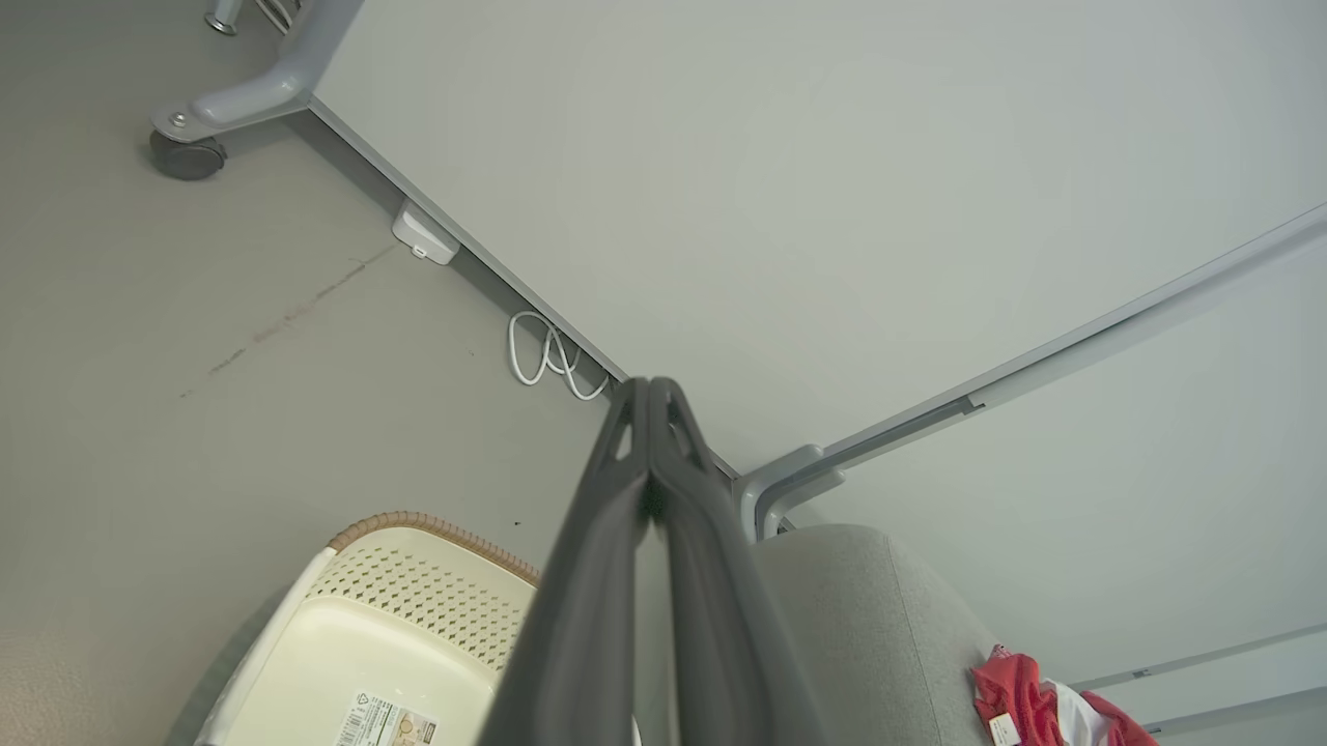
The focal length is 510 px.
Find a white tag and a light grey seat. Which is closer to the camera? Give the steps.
White tag: at (379, 713), depth ≈ 41.7 cm
Light grey seat: at (892, 638), depth ≈ 53.3 cm
Depths: 41.7 < 53.3
Closer: white tag
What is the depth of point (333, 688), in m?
0.403
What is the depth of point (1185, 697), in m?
1.086
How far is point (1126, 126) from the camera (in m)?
0.564
